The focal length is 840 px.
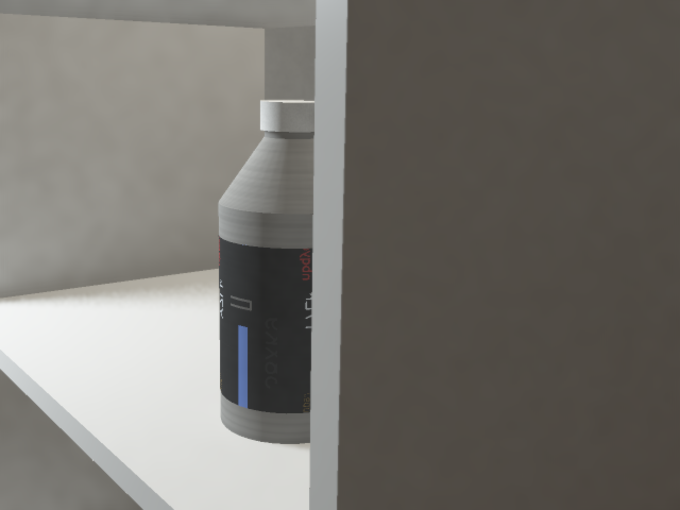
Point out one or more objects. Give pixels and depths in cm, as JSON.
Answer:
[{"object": "bottle", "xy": [269, 282], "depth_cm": 37.1}]

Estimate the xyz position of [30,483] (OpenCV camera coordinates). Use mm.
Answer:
(-243, 180, 660)

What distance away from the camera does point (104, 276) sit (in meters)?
0.667

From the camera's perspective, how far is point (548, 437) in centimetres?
29.0

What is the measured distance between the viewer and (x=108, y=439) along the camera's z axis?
1.271 ft

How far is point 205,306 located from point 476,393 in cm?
37.5

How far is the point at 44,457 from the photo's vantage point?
663 mm

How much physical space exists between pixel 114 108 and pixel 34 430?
25.7 cm

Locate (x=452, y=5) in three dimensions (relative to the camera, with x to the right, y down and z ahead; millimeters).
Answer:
(30, -67, 227)

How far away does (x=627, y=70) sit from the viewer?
0.279 metres

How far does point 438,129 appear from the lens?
0.763ft

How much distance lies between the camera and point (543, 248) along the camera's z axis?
26.9cm

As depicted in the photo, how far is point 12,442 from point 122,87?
0.285 metres

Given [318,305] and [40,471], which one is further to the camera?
[40,471]

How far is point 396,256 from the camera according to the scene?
23.2 cm

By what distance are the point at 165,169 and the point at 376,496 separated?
484 millimetres

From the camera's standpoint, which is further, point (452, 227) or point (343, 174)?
point (452, 227)

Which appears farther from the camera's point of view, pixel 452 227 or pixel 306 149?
pixel 306 149
